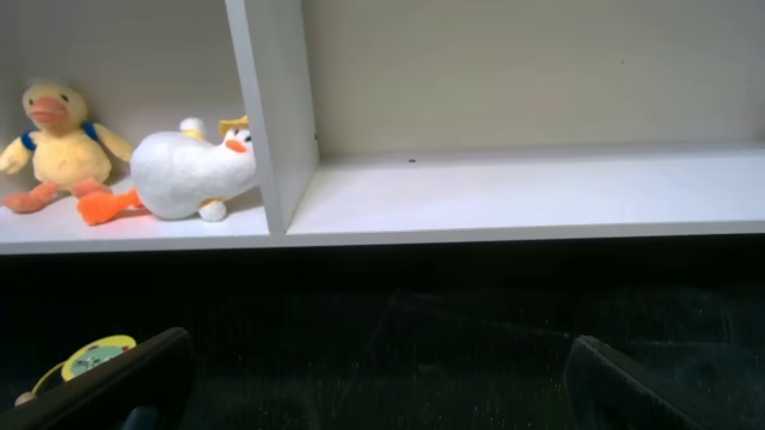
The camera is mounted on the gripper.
Q: Is the white duck plush seen at column 193, row 173 left or right of the gripper, and by how much?
A: Left 16.0cm.
Q: Could you work out how far sideways the hand must move to line up with the yellow duck plush seen at column 62, row 148?
A: Left 31.9cm.
Q: What advance is still needed to bring the fingertips level with the yellow duck plush seen at column 62, row 148?
A: About 29.1cm.
